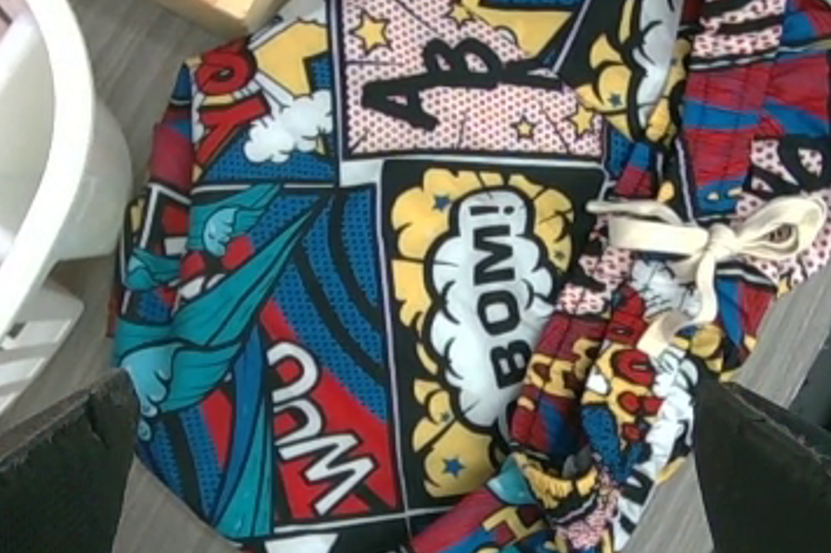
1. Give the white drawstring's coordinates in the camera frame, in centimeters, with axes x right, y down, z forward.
(17.3, -2.6, 46.8)
